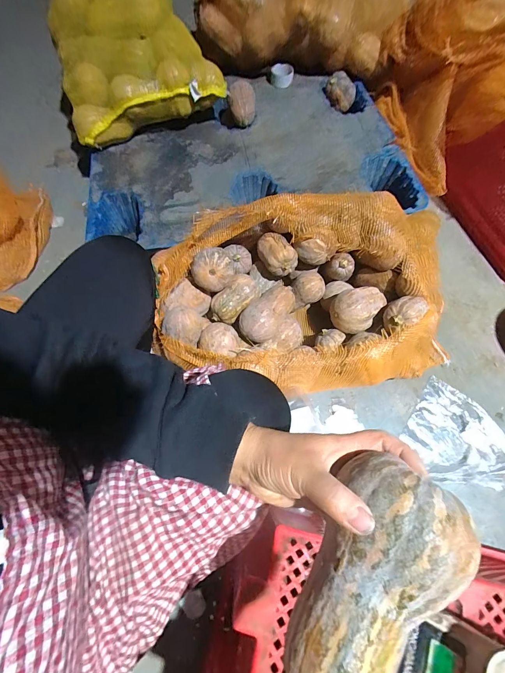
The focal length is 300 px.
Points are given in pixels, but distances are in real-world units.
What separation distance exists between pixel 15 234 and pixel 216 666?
1177 millimetres

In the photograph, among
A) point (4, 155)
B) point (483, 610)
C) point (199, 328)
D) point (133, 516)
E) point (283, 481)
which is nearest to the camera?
point (283, 481)

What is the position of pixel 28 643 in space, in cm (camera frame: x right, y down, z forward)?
(-12.8, 17.6, 17.2)

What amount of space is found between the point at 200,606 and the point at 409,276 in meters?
0.85

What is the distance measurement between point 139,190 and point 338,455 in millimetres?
928

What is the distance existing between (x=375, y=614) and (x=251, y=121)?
44.17 inches

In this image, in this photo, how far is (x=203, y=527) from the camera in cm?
28.1

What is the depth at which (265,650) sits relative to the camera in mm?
356

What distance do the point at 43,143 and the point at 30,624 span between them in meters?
1.53

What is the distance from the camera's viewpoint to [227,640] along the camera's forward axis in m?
0.58

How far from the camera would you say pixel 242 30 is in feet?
2.47

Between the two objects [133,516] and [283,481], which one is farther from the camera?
[133,516]

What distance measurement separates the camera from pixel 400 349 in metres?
0.66

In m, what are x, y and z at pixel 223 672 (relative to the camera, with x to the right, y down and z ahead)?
(-0.054, 0.624, 0.559)

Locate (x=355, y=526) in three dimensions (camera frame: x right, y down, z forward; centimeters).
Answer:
(6.3, 11.6, 18.4)

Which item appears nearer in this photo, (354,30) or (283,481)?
(283,481)

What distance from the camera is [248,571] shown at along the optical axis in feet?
2.07

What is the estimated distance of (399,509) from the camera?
0.18 m

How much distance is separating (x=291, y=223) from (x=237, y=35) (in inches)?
20.92

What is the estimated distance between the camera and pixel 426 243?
2.388 feet

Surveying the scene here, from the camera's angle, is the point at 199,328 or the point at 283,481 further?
the point at 199,328

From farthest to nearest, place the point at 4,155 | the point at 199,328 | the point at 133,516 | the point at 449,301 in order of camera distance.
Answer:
the point at 4,155 > the point at 449,301 > the point at 199,328 > the point at 133,516

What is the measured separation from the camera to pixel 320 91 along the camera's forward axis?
3.044 feet
